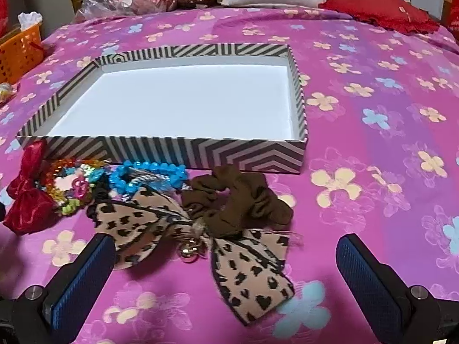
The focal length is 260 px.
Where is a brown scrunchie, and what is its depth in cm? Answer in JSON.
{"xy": [251, 200], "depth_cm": 15.7}
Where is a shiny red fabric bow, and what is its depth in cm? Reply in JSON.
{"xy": [29, 213], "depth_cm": 19.1}
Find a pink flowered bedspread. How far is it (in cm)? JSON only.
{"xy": [421, 160], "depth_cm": 22.0}
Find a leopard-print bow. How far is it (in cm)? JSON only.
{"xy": [246, 263], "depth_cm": 14.4}
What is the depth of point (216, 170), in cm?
18.6
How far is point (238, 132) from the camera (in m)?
0.270
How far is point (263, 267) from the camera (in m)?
0.149
